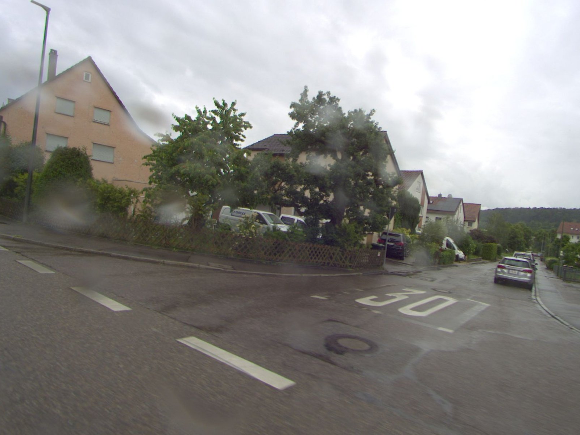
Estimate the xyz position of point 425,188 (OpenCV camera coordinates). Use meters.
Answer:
(18.13, -3.72, 46.98)

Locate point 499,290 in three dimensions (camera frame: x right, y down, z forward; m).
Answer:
(9.12, 3.07, 15.04)

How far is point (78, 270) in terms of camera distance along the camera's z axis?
313 inches

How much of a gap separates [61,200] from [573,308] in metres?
18.9

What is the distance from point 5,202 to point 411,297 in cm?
1805

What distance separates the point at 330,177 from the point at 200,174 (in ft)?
16.8

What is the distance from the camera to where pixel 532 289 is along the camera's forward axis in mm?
17455

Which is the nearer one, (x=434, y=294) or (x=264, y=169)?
(x=434, y=294)

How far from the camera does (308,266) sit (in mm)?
13722

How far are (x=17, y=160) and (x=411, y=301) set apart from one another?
18576 mm

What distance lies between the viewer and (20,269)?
23.7ft

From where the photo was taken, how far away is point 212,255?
12.7m

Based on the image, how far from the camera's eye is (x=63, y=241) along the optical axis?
37.8 ft

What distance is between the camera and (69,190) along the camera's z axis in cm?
1396

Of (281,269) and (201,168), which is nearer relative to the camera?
(281,269)

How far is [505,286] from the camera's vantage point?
17579mm

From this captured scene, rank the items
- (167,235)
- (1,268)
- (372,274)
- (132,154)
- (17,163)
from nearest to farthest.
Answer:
(1,268) < (167,235) < (372,274) < (17,163) < (132,154)

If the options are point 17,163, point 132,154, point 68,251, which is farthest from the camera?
point 132,154

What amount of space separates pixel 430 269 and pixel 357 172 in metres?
11.5

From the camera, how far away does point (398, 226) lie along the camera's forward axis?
33.1 metres

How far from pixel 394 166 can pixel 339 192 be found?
1876cm

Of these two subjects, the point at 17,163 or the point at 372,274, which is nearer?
the point at 372,274

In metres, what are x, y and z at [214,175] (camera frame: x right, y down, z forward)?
(-3.02, -1.61, 14.65)
